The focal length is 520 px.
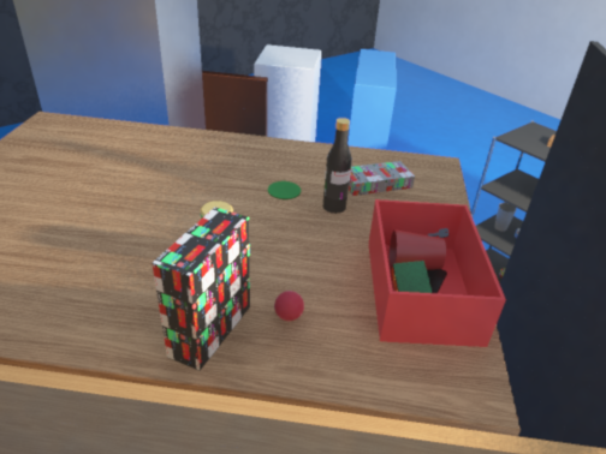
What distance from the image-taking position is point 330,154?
1220 mm

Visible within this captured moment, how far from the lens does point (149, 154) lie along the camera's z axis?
1.489 metres

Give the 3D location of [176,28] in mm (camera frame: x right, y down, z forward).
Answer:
(-490, -768, 2058)

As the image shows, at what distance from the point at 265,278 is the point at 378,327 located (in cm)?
25.7

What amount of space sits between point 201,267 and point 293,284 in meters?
0.324

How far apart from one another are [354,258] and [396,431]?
0.629m

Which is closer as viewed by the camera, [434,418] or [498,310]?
[434,418]

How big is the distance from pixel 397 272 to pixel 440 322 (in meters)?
0.144

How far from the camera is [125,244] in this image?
3.769ft

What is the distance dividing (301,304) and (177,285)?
26.4 centimetres

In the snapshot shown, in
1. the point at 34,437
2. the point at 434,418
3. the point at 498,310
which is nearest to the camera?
the point at 34,437

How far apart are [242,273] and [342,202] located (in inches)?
16.93

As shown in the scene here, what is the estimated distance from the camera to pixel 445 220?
45.08 inches

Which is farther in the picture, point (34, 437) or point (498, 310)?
point (498, 310)

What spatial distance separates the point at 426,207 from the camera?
1.127m

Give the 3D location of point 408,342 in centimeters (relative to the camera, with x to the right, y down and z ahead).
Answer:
(19.4, 21.4, 95.0)

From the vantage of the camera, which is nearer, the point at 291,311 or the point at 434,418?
the point at 434,418

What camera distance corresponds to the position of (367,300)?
103.8 centimetres

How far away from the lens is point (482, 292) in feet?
3.208

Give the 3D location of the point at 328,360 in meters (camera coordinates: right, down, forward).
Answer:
(0.045, 0.236, 0.907)

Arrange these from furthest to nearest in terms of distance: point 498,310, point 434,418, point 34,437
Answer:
point 498,310 > point 434,418 > point 34,437

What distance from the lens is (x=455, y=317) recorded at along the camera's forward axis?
0.910 meters

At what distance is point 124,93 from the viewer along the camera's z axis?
2045mm
